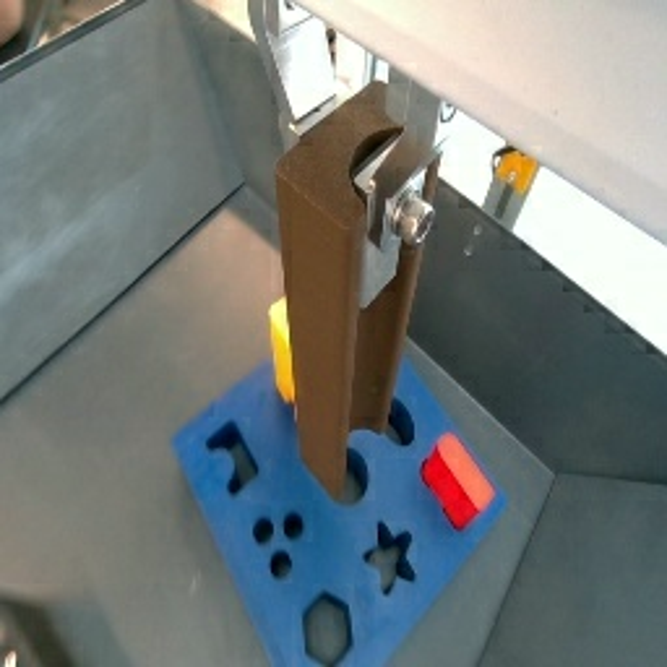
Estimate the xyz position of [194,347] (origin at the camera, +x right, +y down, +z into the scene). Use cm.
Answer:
(-15.7, 1.3, 48.2)

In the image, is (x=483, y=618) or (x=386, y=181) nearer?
(x=386, y=181)

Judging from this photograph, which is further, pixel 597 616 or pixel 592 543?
pixel 592 543

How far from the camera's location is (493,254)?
396mm

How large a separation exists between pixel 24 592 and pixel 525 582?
469 mm

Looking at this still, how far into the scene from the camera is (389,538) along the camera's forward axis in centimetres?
36.8

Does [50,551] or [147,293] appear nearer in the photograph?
[50,551]

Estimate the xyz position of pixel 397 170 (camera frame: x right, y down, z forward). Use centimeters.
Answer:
(2.0, -3.4, 11.3)

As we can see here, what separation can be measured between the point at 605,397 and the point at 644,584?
0.388 feet

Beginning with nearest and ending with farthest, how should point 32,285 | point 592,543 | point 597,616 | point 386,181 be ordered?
point 386,181 → point 597,616 → point 592,543 → point 32,285

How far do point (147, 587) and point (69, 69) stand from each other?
17.22 inches

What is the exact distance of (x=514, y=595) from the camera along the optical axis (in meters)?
0.384

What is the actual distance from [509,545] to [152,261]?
483 millimetres

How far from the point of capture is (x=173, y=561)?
0.389 meters

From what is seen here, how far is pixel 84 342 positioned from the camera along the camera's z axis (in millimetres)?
477

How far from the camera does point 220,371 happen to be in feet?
1.546

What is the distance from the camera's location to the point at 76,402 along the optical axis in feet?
1.469

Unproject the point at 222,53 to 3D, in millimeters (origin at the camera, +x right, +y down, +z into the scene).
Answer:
(-134, -273, 524)

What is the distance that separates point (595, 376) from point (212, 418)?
0.363 meters

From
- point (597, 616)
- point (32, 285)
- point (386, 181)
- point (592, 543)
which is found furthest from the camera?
point (32, 285)

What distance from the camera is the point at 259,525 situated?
1.206 feet

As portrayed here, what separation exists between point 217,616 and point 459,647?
225 millimetres

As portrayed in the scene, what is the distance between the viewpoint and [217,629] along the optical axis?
0.369 m
